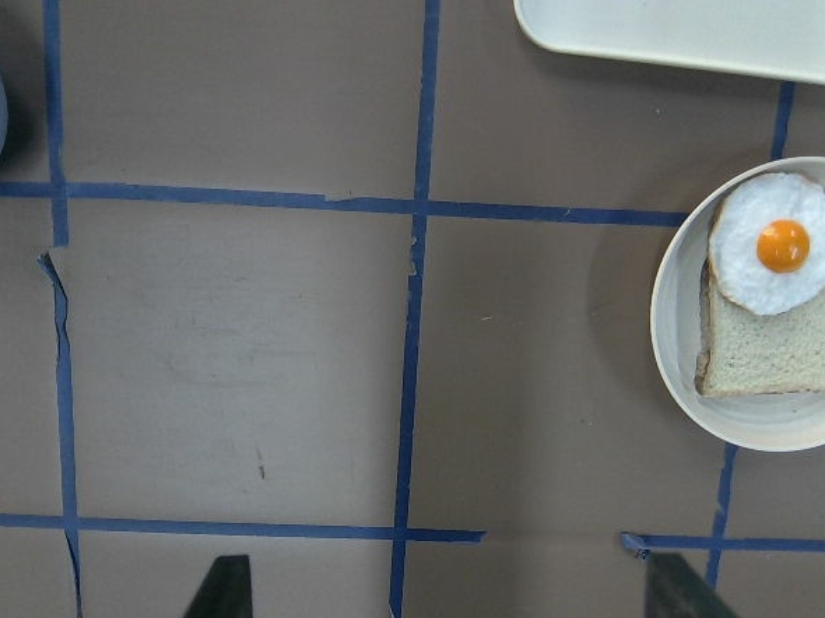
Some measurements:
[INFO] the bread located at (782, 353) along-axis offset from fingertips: 11.4 in
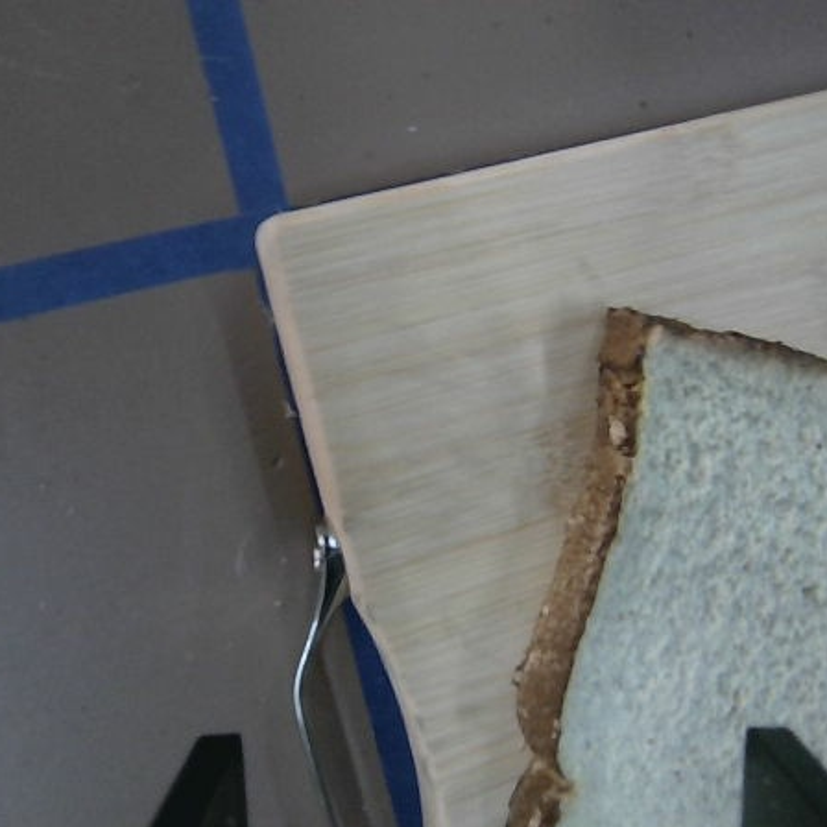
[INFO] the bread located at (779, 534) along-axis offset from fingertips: 1.2 in
